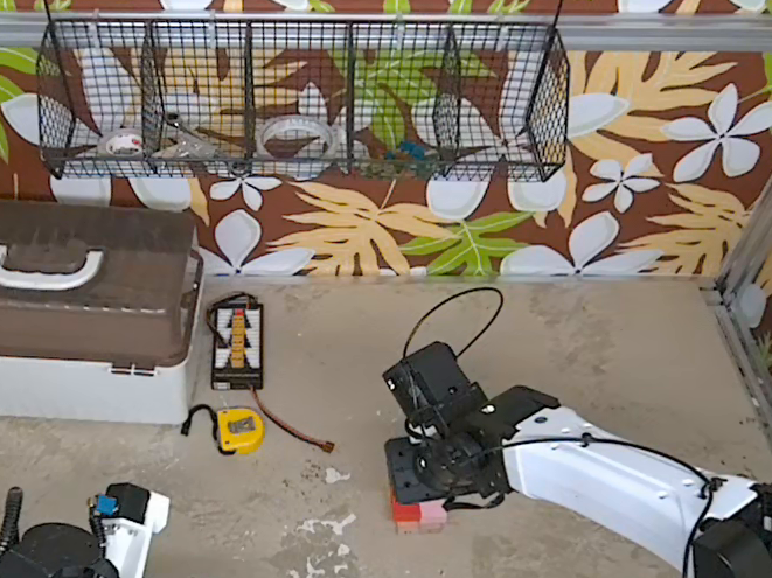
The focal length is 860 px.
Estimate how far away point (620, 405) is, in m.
1.09
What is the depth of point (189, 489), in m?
1.02
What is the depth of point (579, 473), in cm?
60.6
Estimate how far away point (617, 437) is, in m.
0.61
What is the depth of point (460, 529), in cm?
98.3
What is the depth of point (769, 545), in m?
0.55
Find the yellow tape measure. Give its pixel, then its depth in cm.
(240, 431), 103.9 cm
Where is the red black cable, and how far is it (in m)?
(328, 446), 1.053 m
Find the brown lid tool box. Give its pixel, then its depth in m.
(57, 340), 0.972 m
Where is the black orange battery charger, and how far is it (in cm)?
(236, 341), 114.0 cm
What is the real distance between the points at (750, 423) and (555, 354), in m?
0.25
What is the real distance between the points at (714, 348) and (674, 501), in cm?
72.5
